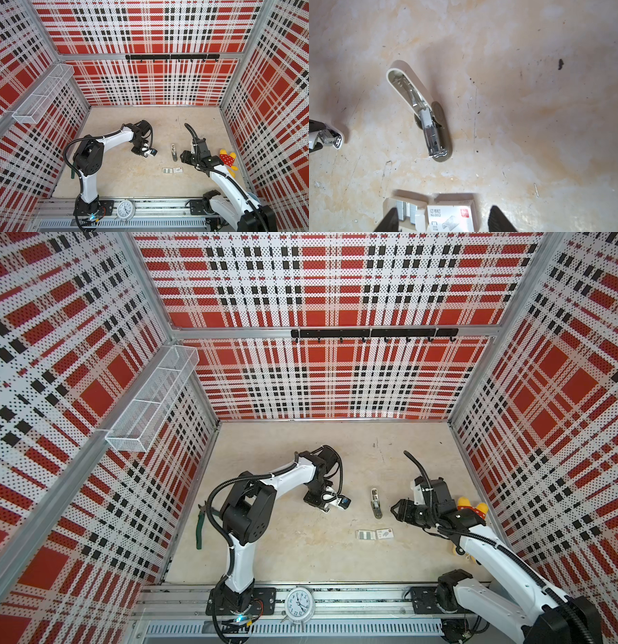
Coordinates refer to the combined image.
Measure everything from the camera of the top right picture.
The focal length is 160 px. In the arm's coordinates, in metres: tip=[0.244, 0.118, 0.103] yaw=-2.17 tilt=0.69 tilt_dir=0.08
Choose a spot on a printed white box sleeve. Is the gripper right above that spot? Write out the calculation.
Printed white box sleeve: pixel (452, 220)
Spot straight below the gripper: (480, 179)
Gap right in the picture ≈ -0.028 m
Gap up in the picture ≈ -0.042 m
Picture right, in the arm's axes = (cos(yaw), sin(yaw)) = (cos(-2.17), sin(-2.17)) = (-0.564, -0.826)
Picture up, in the arm's axes = (-sin(yaw), cos(yaw)) = (0.826, -0.564)
Move = gap right * picture right + gap up * picture up = -0.028 * (-0.564, -0.826) + (-0.042) * (0.826, -0.564) = (-0.019, 0.047) m
Goal = tip + move = (0.244, 0.118) + (-0.019, 0.047) = (0.225, 0.165) m
Distance to move = sqrt((-0.019)^2 + 0.047^2) = 0.051 m
Lined up (within 0.02 m)? 0.051 >= 0.02, so no
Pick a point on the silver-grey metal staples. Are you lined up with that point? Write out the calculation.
Silver-grey metal staples: pixel (404, 207)
Spot straight below the gripper: (480, 179)
Gap right in the picture ≈ -0.105 m
Gap up in the picture ≈ -0.049 m
Picture right, in the arm's axes = (cos(yaw), sin(yaw)) = (cos(-2.17), sin(-2.17)) = (-0.564, -0.826)
Picture up, in the arm's axes = (-sin(yaw), cos(yaw)) = (0.826, -0.564)
Move = gap right * picture right + gap up * picture up = -0.105 * (-0.564, -0.826) + (-0.049) * (0.826, -0.564) = (0.019, 0.114) m
Goal = tip + move = (0.244, 0.118) + (0.019, 0.114) = (0.263, 0.232) m
Distance to move = sqrt(0.019^2 + 0.114^2) = 0.116 m
Lined up (within 0.02 m)? 0.116 >= 0.02, so no
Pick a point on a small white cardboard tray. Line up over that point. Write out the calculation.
Small white cardboard tray: pixel (388, 202)
Spot straight below the gripper: (480, 179)
Gap right in the picture ≈ -0.124 m
Gap up in the picture ≈ -0.041 m
Picture right, in the arm's axes = (cos(yaw), sin(yaw)) = (cos(-2.17), sin(-2.17)) = (-0.564, -0.826)
Picture up, in the arm's axes = (-sin(yaw), cos(yaw)) = (0.826, -0.564)
Move = gap right * picture right + gap up * picture up = -0.124 * (-0.564, -0.826) + (-0.041) * (0.826, -0.564) = (0.036, 0.126) m
Goal = tip + move = (0.244, 0.118) + (0.036, 0.126) = (0.280, 0.244) m
Distance to move = sqrt(0.036^2 + 0.126^2) = 0.131 m
Lined up to begin with (within 0.02 m)? 0.131 >= 0.02, so no
